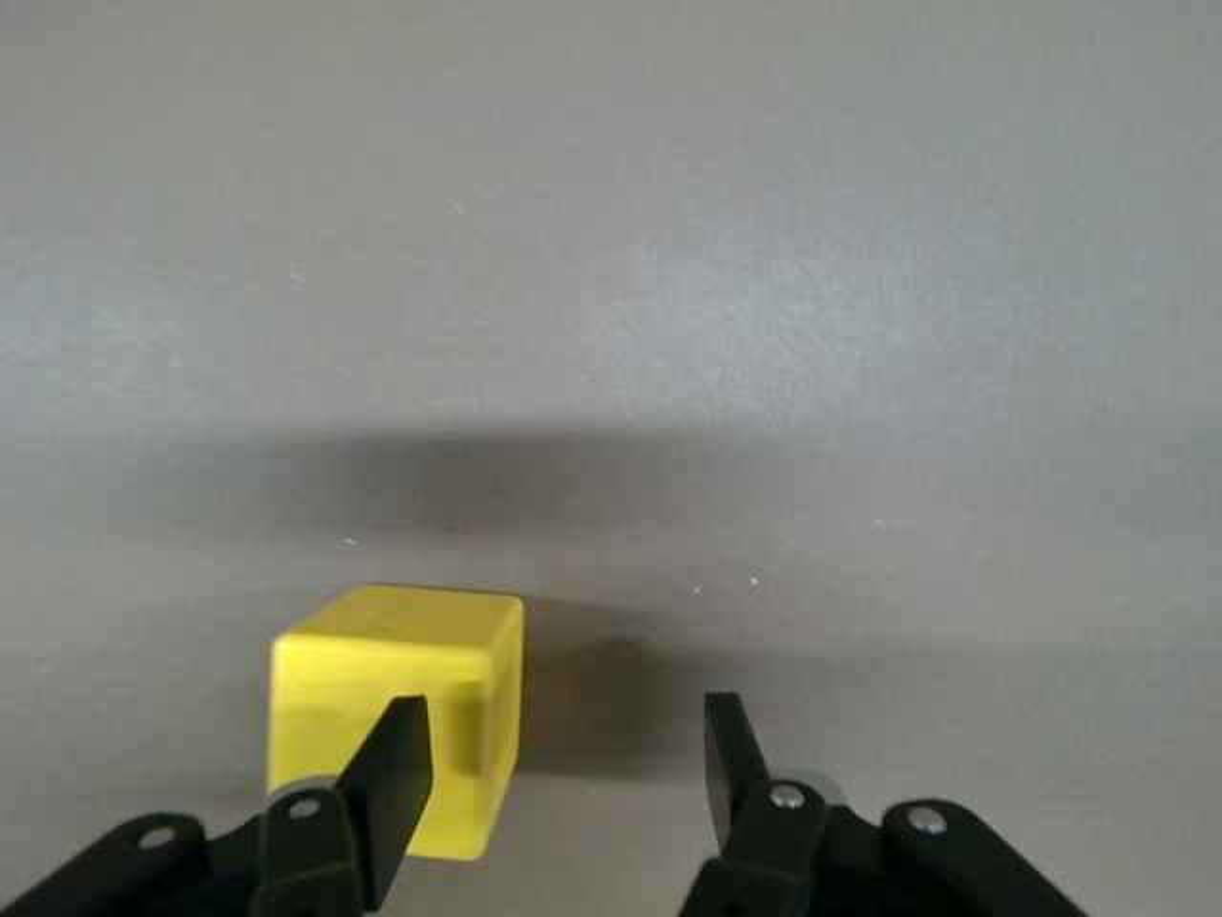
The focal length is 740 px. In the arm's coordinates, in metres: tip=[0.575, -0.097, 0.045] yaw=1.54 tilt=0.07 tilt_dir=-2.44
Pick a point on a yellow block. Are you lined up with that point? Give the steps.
Yellow block: at (379, 644)
Going straight down, the gripper lands at: (583, 664)
Offset right in the picture ~ -0.044 m
Offset up in the picture ~ 0.018 m
Picture right, in the arm's axes = (cos(yaw), sin(yaw)) = (cos(1.54), sin(1.54)) = (0.031, 1.000)
Picture up, in the arm's axes = (-sin(yaw), cos(yaw)) = (-1.000, 0.031)
Move = offset right * picture right + offset up * picture up = -0.044 * (0.031, 1.000) + 0.018 * (-1.000, 0.031) = (-0.019, -0.043) m
New position = tip + move = (0.575, -0.097) + (-0.019, -0.043) = (0.556, -0.140) m
Distance to move = sqrt((-0.019)**2 + (-0.043)**2) = 0.047 m
Lined up (within 0.02 m)? 0.047 >= 0.02, so no
